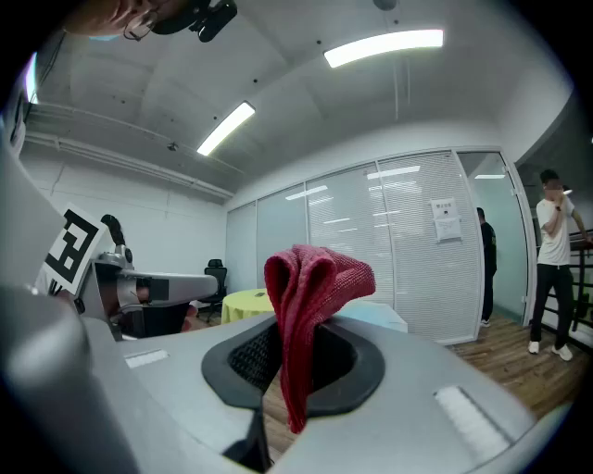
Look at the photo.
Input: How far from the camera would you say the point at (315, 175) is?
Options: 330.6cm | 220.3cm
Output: 220.3cm
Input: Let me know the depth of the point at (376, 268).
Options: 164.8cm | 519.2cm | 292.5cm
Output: 164.8cm
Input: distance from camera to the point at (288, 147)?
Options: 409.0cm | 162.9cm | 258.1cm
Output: 258.1cm
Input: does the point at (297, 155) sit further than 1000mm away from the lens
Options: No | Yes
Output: Yes
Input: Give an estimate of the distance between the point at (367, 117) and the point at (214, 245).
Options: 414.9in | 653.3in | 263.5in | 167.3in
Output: 167.3in
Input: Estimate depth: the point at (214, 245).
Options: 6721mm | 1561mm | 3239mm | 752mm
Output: 3239mm
